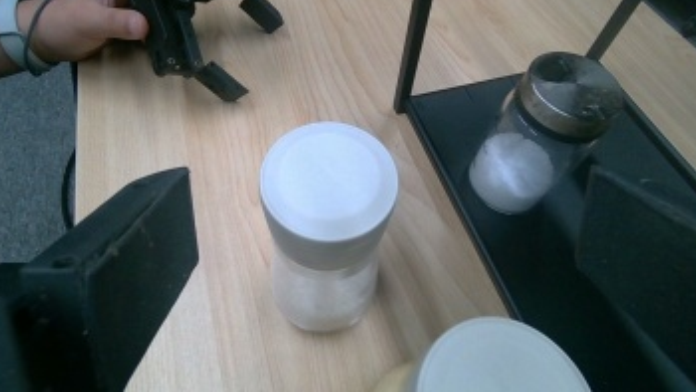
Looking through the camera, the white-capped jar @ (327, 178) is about seven inches away.
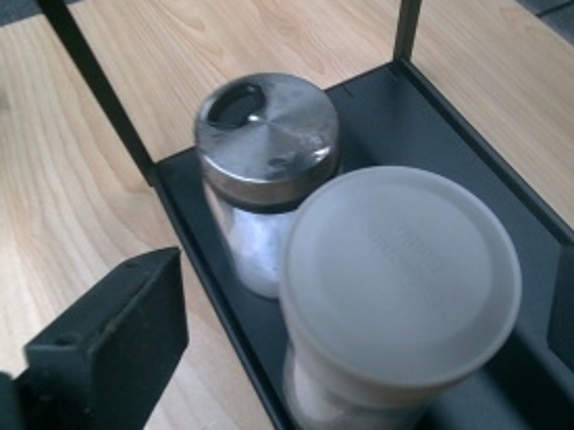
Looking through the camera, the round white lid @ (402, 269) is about four inches away.
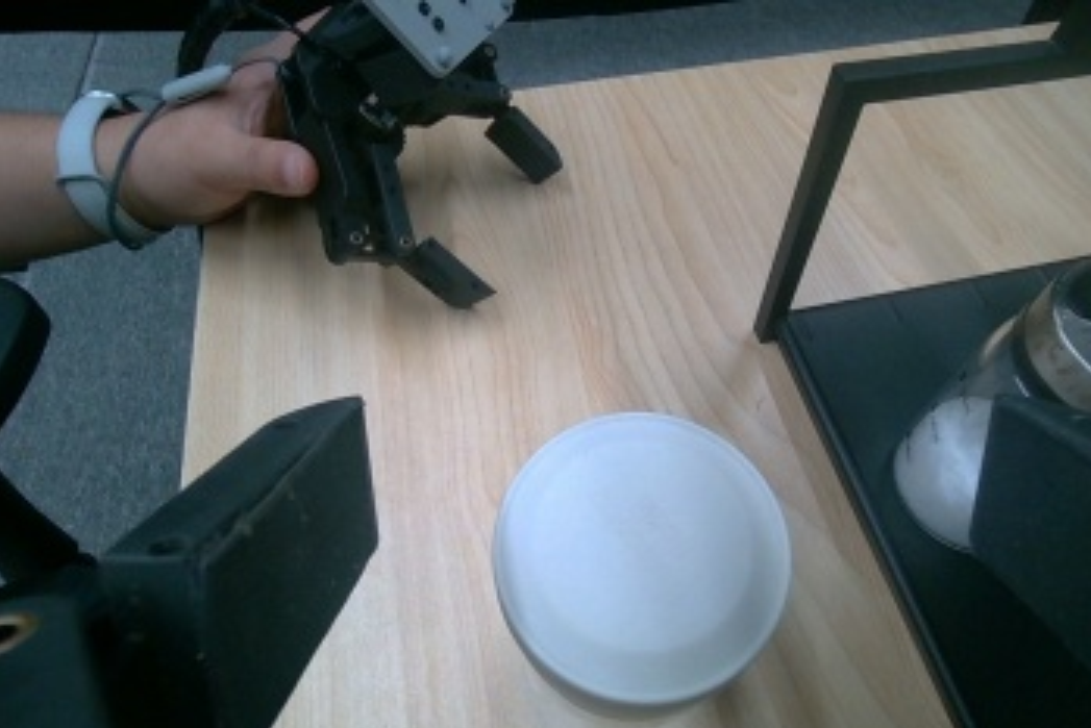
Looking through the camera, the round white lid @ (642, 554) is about five inches away.
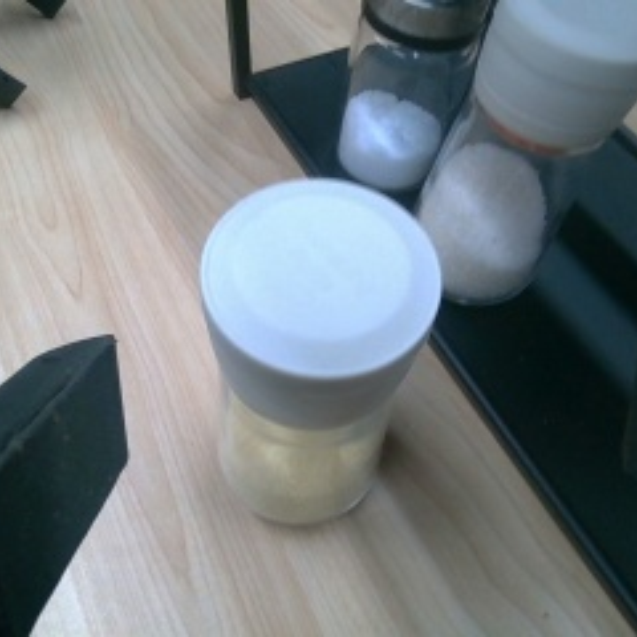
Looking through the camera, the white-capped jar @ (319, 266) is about five inches away.
